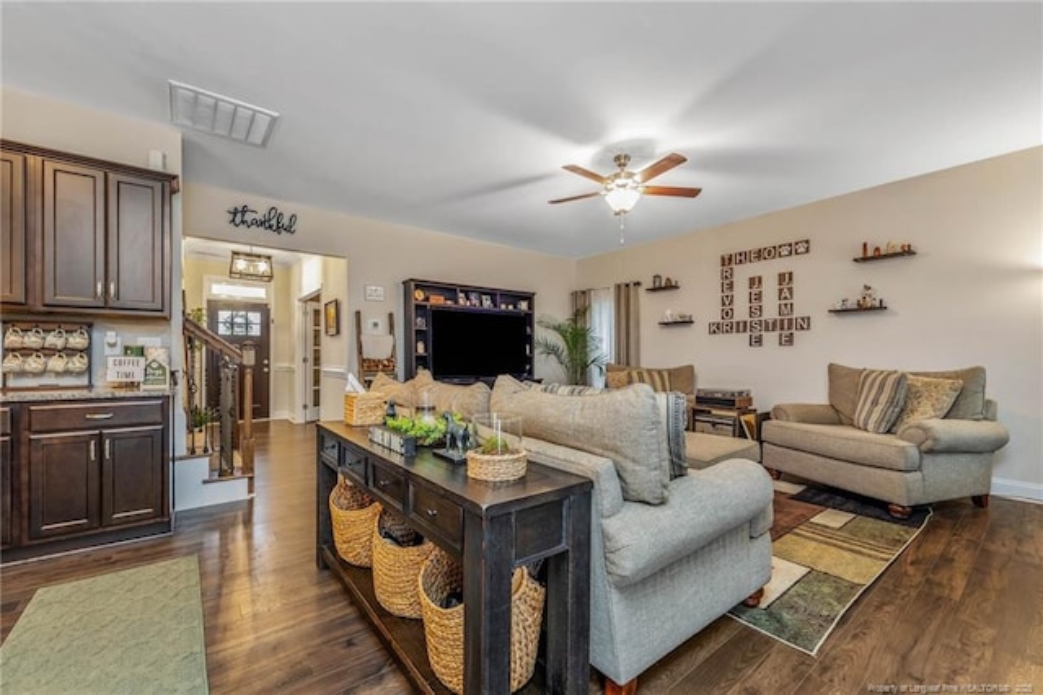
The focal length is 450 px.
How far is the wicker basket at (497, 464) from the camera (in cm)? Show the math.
Edges: (466, 467), (527, 466)
Physical size ≈ 17.7 cm
Size in pixels = √((527 - 466)² + (467 - 466)²) = 61 px
Depth = focal length × physical size / size in pixels = 450 × 17.7 / 61 = 130.6 cm
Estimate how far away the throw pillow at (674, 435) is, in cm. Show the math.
Edges: (670, 391), (685, 475)
Physical size ≈ 29.6 cm
Size in pixels = √((685 - 670)² + (475 - 391)²) = 85 px
Depth = focal length × physical size / size in pixels = 450 × 29.6 / 85 = 156.7 cm
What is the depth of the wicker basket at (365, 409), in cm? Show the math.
Edges: (343, 409), (386, 409)
Physical size ≈ 20.9 cm
Size in pixels = 386 - 343 = 43 px
Depth = focal length × physical size / size in pixels = 450 × 20.9 / 43 = 218.7 cm
